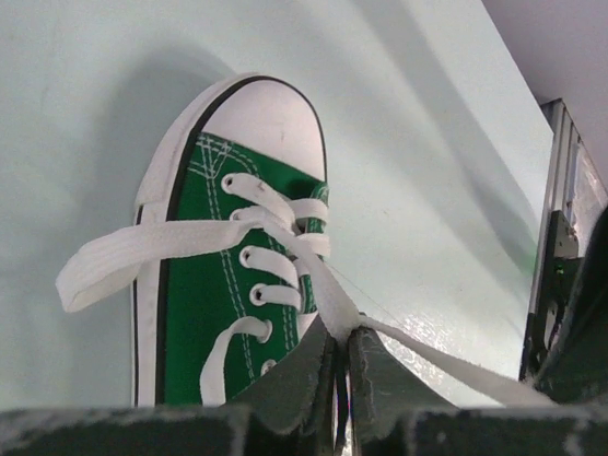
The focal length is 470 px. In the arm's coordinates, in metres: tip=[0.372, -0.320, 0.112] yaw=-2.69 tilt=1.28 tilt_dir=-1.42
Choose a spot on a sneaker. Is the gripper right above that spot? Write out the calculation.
Sneaker: pixel (224, 308)
Spot straight below the gripper: (235, 336)
Gap right in the image ≈ -0.003 m
Gap up in the image ≈ 0.012 m
Image right, in the arm's axes = (cos(yaw), sin(yaw)) = (cos(-2.69), sin(-2.69)) = (-0.900, -0.436)
Image up, in the arm's axes = (-sin(yaw), cos(yaw)) = (0.436, -0.900)
Move = gap right × image right + gap up × image up = -0.003 × (-0.900, -0.436) + 0.012 × (0.436, -0.900) = (0.008, -0.009) m
New position = tip + move = (0.372, -0.320) + (0.008, -0.009) = (0.380, -0.329) m
Length of the move = √(0.008² + (-0.009)²) = 0.012 m
Lined up (within 0.02 m)? 0.012 < 0.02, so yes
